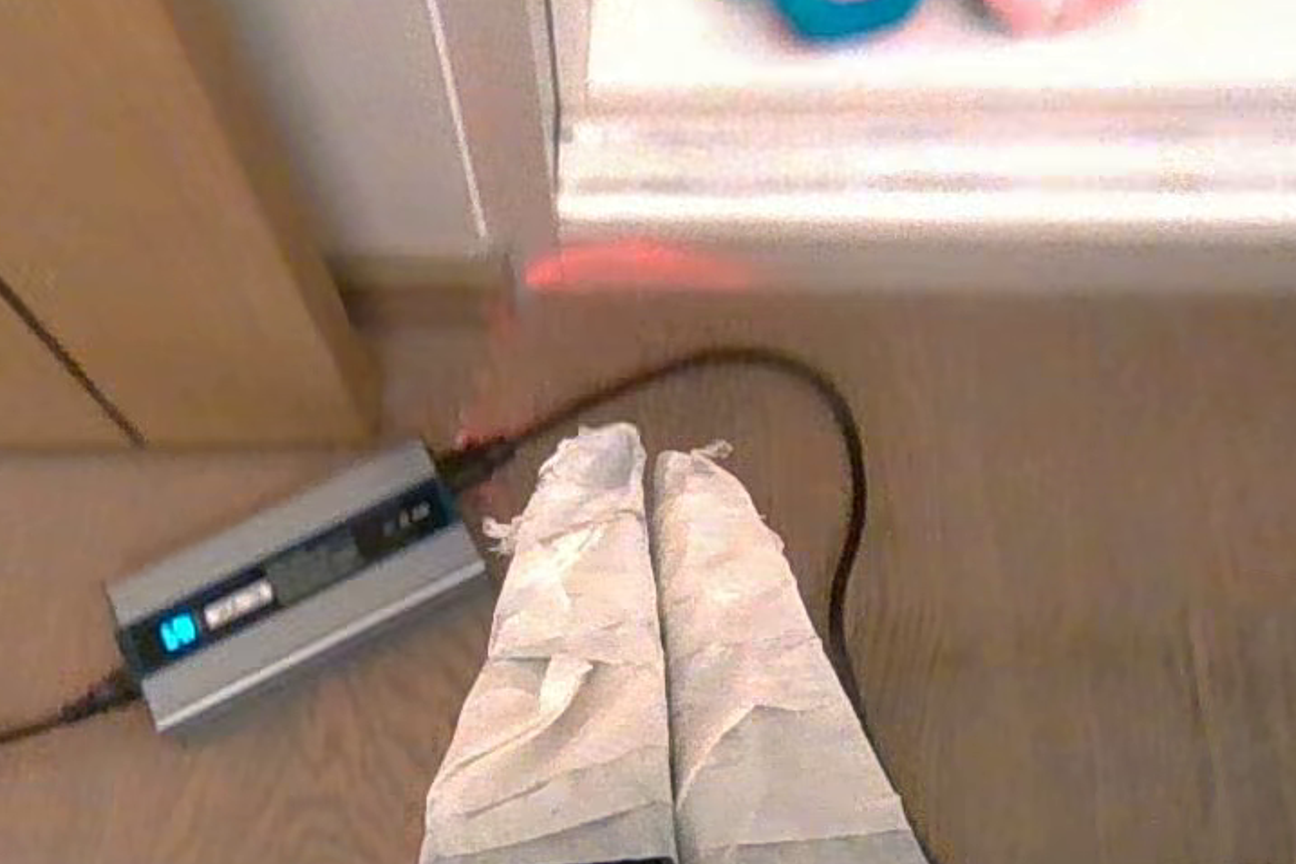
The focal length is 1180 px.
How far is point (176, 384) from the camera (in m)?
0.734
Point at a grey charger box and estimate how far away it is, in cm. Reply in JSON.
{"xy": [252, 604], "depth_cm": 73.7}
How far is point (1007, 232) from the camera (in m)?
0.783
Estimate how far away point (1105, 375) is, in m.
0.797
